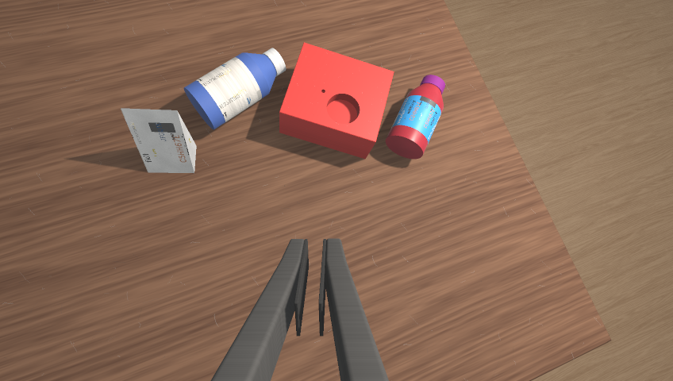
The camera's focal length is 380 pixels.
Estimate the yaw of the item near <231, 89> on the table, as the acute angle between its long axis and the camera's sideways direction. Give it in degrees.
40
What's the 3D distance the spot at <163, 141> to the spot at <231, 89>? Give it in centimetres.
9
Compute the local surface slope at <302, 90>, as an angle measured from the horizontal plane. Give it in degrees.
0
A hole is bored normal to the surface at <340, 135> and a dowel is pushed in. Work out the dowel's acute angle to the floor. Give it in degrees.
1
